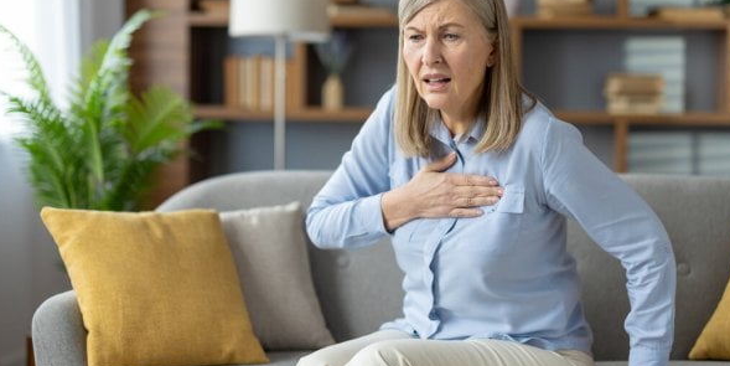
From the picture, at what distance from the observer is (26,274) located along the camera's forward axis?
453cm

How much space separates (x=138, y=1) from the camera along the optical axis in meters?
5.57

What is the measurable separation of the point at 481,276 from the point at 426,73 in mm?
405

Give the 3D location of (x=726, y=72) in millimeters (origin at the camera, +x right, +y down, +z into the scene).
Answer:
(1685, -513, 5591)

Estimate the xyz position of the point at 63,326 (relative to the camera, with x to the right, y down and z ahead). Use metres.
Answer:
(-0.65, 0.31, 2.61)

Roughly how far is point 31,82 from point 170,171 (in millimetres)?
1666

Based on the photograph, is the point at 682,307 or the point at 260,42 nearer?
the point at 682,307

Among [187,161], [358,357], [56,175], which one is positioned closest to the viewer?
[358,357]

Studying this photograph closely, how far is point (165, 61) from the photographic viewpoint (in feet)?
18.5

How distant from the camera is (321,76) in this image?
5.93 meters

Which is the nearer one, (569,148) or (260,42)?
(569,148)

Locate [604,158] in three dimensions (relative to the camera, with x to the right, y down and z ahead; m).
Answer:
(1.16, -0.12, 5.86)

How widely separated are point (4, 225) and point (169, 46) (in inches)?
59.3

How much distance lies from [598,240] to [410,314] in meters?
0.44

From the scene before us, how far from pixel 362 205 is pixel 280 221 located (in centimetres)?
55

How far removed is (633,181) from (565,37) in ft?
9.58

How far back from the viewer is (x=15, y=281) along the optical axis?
4.46m

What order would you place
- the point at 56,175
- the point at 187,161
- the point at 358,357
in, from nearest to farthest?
1. the point at 358,357
2. the point at 56,175
3. the point at 187,161

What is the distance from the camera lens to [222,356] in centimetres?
274

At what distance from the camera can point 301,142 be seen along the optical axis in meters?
6.00

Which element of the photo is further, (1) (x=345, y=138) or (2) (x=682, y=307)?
(1) (x=345, y=138)

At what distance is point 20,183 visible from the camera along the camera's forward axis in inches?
179

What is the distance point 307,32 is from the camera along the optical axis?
482 cm
